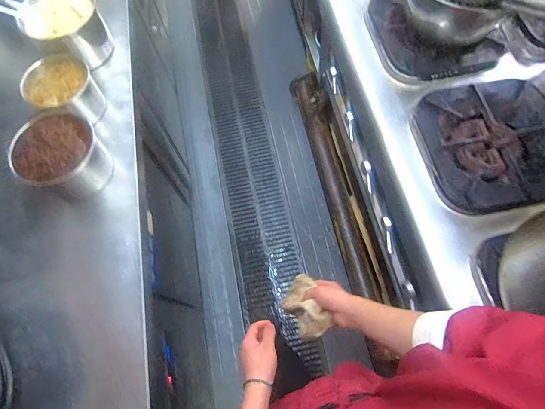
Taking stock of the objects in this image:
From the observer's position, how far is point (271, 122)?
1.778 metres

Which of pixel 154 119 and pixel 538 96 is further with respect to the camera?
pixel 154 119

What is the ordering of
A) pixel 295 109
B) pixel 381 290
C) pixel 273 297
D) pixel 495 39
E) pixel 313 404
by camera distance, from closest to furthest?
pixel 313 404 → pixel 495 39 → pixel 381 290 → pixel 273 297 → pixel 295 109

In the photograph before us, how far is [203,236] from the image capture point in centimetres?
150.7

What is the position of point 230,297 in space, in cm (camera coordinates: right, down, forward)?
(-18.5, 40.8, 145.7)

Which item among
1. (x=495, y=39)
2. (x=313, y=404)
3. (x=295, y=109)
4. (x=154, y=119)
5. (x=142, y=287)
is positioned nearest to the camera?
(x=313, y=404)

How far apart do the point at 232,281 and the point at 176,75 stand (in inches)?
42.78

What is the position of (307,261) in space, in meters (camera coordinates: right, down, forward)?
(0.158, 0.259, 1.508)

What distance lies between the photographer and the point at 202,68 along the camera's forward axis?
73.21 inches

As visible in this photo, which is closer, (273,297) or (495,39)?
(495,39)

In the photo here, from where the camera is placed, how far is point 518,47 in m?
0.869

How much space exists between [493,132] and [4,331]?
1.109 metres

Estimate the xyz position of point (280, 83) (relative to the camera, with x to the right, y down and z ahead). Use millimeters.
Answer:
(46, -663, 1823)

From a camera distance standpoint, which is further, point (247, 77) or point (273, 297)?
point (247, 77)

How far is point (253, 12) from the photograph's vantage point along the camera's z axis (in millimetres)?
2027

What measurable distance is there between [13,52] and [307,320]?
1153 millimetres

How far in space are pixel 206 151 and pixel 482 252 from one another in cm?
134.9

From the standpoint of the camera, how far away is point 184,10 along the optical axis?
202.8 cm

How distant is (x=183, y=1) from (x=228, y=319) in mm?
1897

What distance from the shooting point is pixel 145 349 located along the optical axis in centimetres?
65.9

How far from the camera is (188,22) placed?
6.488 feet

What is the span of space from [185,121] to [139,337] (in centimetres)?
124.2

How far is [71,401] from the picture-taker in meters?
0.711
